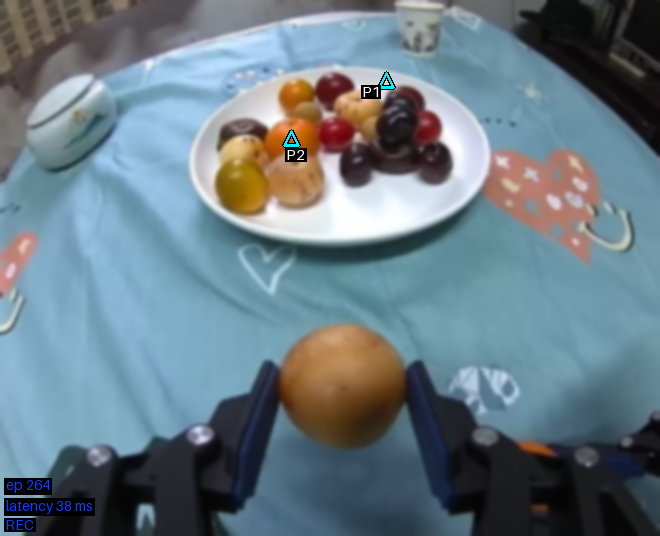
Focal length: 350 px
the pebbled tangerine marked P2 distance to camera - 26.3 cm
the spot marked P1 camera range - 34.1 cm
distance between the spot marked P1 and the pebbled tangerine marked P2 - 15.7 cm
